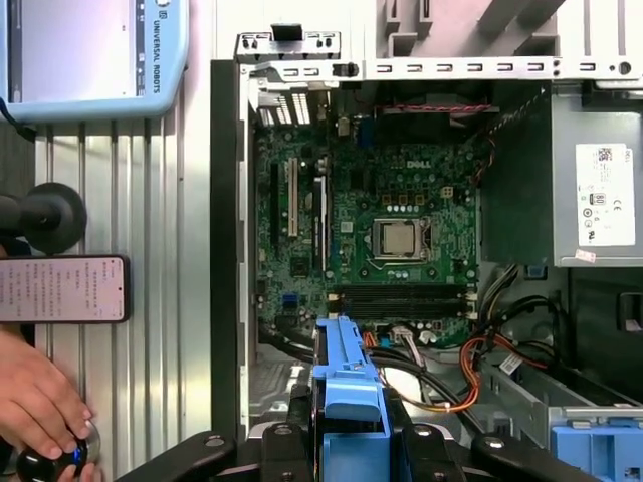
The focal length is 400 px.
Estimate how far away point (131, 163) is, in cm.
46.9
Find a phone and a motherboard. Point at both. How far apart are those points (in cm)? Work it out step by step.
Phone: at (52, 288), depth ~ 45.8 cm
Motherboard: at (367, 225), depth ~ 44.3 cm
Gap in the image plane ~ 37.1 cm
Depth gap = 45.8 - 44.3 = 1.5 cm
Distance = sqrt(gap in the image plane**2 + depth gap**2) = sqrt(37.1**2 + 1.5**2) = 37.1 cm
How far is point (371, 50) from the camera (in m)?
0.46
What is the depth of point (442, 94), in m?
0.30
